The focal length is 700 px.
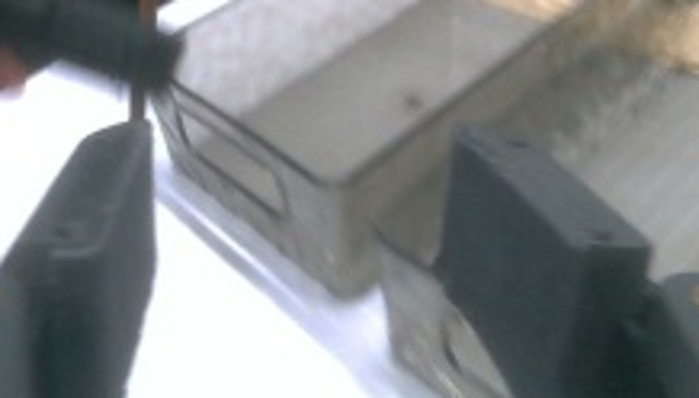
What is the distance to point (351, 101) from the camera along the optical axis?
0.424m

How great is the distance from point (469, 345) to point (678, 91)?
0.764ft

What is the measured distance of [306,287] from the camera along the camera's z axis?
33.2cm

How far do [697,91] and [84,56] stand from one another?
334 mm

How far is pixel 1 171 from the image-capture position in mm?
403

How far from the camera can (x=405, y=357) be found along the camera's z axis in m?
0.294

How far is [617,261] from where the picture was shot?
7.4cm

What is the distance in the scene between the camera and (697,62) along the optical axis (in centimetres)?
41.4

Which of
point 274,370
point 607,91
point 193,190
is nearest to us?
point 274,370

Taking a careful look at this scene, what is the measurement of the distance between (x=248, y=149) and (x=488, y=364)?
129 mm

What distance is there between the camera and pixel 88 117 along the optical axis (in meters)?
0.436

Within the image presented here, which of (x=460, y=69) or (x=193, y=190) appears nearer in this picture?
(x=193, y=190)

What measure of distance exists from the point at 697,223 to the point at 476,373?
0.481 feet

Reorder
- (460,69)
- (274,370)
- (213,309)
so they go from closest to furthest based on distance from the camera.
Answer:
(274,370) < (213,309) < (460,69)

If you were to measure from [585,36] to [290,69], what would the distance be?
17.5 cm

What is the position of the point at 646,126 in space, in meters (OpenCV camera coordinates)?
(0.151, -0.039, 0.388)

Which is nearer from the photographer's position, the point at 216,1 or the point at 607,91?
the point at 607,91

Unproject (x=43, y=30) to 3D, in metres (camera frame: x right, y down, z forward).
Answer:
(-0.090, -0.049, 0.190)

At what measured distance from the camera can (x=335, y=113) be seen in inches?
16.39

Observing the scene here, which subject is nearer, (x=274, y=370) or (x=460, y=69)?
(x=274, y=370)

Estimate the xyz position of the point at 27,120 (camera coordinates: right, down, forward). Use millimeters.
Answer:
(-215, -52, 437)

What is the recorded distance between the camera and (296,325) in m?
0.317

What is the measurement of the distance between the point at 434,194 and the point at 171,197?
16.8cm
